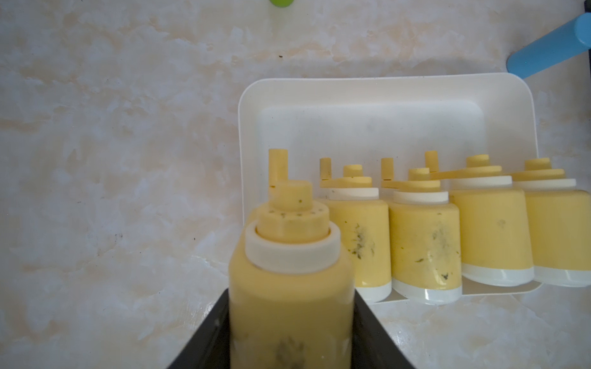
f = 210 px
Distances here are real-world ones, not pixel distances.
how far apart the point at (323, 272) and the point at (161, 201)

It comes to 7.9 inches.

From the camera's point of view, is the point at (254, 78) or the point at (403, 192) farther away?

Farther: the point at (254, 78)

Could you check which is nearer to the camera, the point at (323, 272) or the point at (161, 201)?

the point at (323, 272)

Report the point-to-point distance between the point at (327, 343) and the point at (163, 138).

Roughly 8.8 inches.

